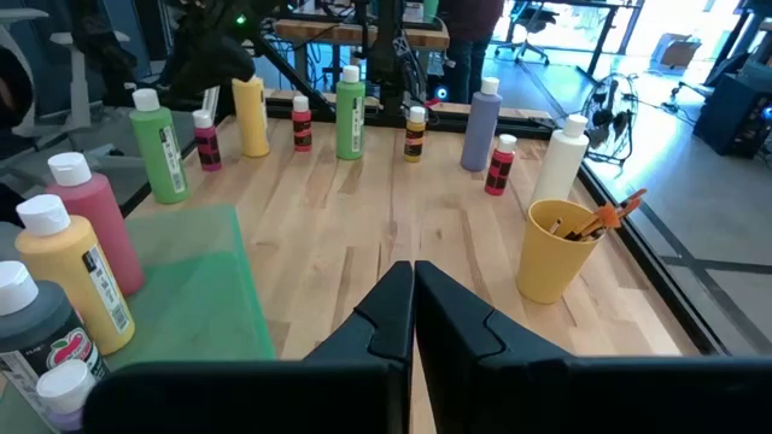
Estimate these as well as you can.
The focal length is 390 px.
Input: A hand sweeping in sideways from the left side of the frame would come level with which one first, the yellow bottle at pixel (57, 245) or the small purple bottle at pixel (486, 100)?
Output: The yellow bottle.
Input: Moving straight from the camera at a steady speed, which of the green bottle at pixel (151, 116) or the yellow bottle at pixel (57, 245) would be reached later?
Output: The green bottle.
Input: In the camera image, which way does the gripper travel when it goes straight from the yellow bottle at pixel (57, 245) over to the small purple bottle at pixel (486, 100): right or left?
Output: Right.
